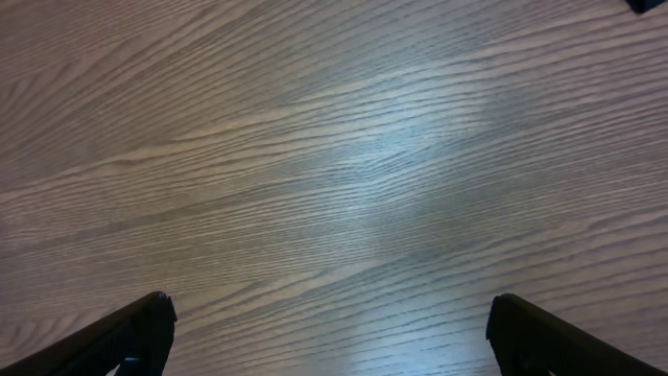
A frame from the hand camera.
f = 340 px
Query: Roughly how far is the spot at pixel (206, 71) from the spot at pixel (337, 148) in the actual scene in cm?
Result: 16.0 cm
Query: Roughly how far is the spot at pixel (187, 89) from the spot at pixel (384, 137) in the actual scene in cm?
Result: 21.1 cm
Query: Roughly how far is the spot at pixel (467, 61) from the spot at pixel (470, 144) in the actual scene in cm?
Result: 7.2 cm
Query: Ranking the spot at pixel (187, 89) and the spot at pixel (627, 342) by distance from the camera, which comes out farther?
Result: the spot at pixel (187, 89)
